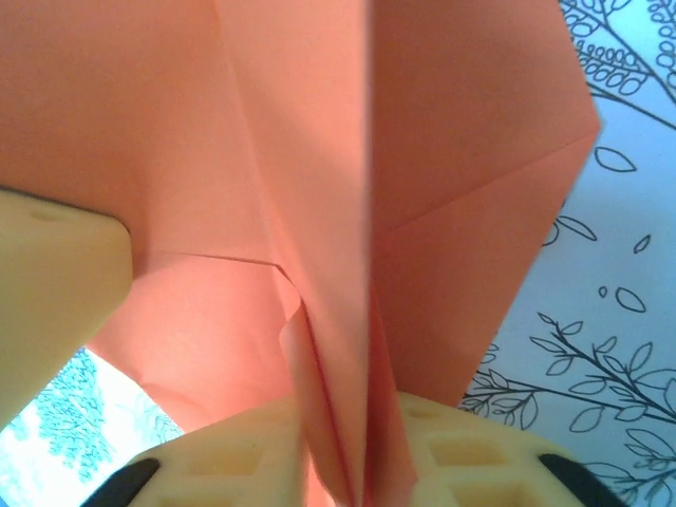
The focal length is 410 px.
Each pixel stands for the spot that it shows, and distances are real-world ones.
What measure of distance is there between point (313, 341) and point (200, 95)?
0.06 meters

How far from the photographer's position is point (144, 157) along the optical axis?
3.76 inches

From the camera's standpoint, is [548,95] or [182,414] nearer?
[548,95]

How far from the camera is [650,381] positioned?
2.75 inches

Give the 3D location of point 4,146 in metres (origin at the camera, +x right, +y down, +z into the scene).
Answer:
(-0.083, -0.027, 0.101)

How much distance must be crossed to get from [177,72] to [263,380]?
0.250 feet

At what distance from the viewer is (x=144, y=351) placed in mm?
120

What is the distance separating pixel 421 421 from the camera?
7.4cm

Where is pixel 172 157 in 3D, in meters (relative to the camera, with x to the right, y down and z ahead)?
(-0.038, -0.022, 0.094)

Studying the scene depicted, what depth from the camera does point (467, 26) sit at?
6.8cm

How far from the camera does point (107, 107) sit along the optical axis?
9.3cm

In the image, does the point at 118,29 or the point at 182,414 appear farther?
the point at 182,414

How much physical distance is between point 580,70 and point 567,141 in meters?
0.01

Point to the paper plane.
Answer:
(317, 127)

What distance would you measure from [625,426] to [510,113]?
0.194 feet

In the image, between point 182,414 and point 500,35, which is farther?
point 182,414

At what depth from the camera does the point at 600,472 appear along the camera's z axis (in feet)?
0.25

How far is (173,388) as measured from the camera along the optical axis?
123 millimetres
